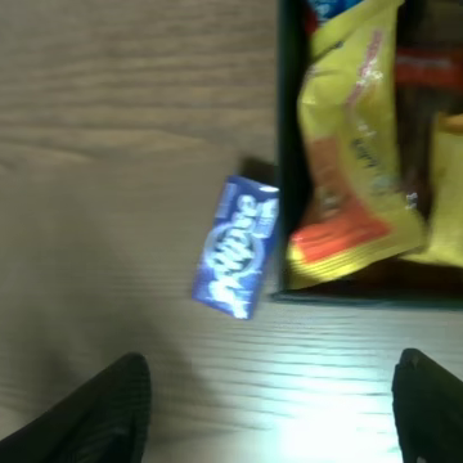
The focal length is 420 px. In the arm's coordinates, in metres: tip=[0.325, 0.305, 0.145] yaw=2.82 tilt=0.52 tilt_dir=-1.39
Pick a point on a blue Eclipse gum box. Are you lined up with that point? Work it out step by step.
Blue Eclipse gum box: pixel (238, 250)
Going straight down, the gripper lands at: (341, 295)
Gap right in the image ≈ -0.055 m
Gap up in the image ≈ 0.026 m
Image right, in the arm's axes = (cos(yaw), sin(yaw)) = (cos(2.82), sin(2.82)) = (-0.949, 0.316)
Image up, in the arm's axes = (-sin(yaw), cos(yaw)) = (-0.316, -0.949)
Move = gap right × image right + gap up × image up = -0.055 × (-0.949, 0.316) + 0.026 × (-0.316, -0.949) = (0.044, -0.042) m
Target = tip + move = (0.325, 0.305) + (0.044, -0.042) = (0.369, 0.263) m
Distance to move = √(0.044² + (-0.042)²) = 0.061 m
Lined up (within 0.02 m)? 0.061 ≥ 0.02, so no
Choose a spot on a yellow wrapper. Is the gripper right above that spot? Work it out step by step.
Yellow wrapper: pixel (360, 229)
Going straight down, the gripper lands at: (341, 295)
Gap right in the image ≈ 0.015 m
Gap up in the image ≈ 0.037 m
Image right, in the arm's axes = (cos(yaw), sin(yaw)) = (cos(2.82), sin(2.82)) = (-0.949, 0.316)
Image up, in the arm's axes = (-sin(yaw), cos(yaw)) = (-0.316, -0.949)
Move = gap right × image right + gap up × image up = 0.015 × (-0.949, 0.316) + 0.037 × (-0.316, -0.949) = (-0.026, -0.030) m
Target = tip + move = (0.325, 0.305) + (-0.026, -0.030) = (0.299, 0.275) m
Distance to move = √((-0.026)² + (-0.030)²) = 0.040 m
Lined up (within 0.02 m)? 0.040 ≥ 0.02, so no
